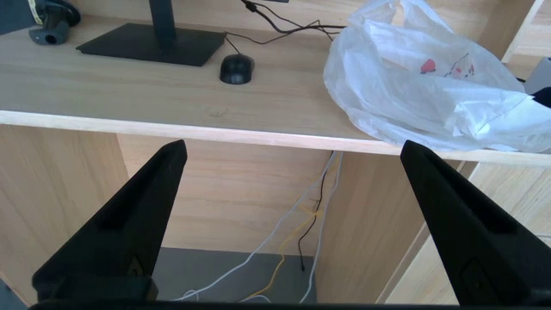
Looking through the camera, the spot at pixel x=281, y=175 is about 101.2 cm away.
The spot at pixel x=241, y=204 is farther from the camera than the spot at pixel x=216, y=132 by 76.2 cm.
Ranking the spot at pixel x=168, y=278 and the spot at pixel x=122, y=15 by depth, the farther comes out as the spot at pixel x=168, y=278.
The spot at pixel x=254, y=211 lies at roughly 112.0 cm from the camera.
From the viewpoint of this photo, the spot at pixel x=489, y=121 is 23.0 cm away.
